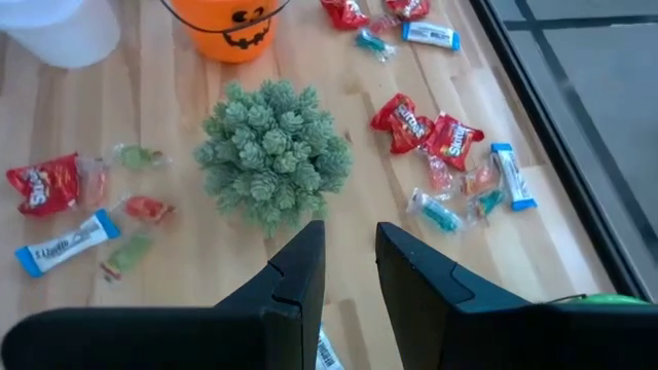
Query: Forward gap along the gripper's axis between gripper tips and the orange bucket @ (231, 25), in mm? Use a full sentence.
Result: Along the gripper's pointing direction, the orange bucket @ (231, 25) lies ahead of the fingertips by 328 millimetres.
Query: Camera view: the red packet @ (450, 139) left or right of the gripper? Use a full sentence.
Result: To bring the tool in line with the red packet @ (450, 139), nudge it right.
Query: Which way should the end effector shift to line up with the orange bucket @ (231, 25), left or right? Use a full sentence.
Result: Relative to the end effector, the orange bucket @ (231, 25) falls on the left.
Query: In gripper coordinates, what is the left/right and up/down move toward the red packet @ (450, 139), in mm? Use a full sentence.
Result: Aligning the claw with the red packet @ (450, 139) in gripper coordinates takes 151 millimetres right and 44 millimetres down.
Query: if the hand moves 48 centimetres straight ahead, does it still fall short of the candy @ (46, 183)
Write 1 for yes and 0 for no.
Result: 0
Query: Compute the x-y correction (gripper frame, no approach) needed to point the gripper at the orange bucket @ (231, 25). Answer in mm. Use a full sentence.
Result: The in-plane displacement from the gripper axis to the orange bucket @ (231, 25) amounts to 121 millimetres left and 91 millimetres up.
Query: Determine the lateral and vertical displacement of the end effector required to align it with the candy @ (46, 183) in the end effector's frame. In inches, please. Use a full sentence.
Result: To line the gripper up with the candy @ (46, 183) in its own frame, it should move 12.6 inches left and 2.9 inches down.
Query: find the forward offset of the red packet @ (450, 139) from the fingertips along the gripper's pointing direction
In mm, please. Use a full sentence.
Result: Projected onto the approach axis, the distance from the fingertips to the red packet @ (450, 139) comes to 337 millimetres.
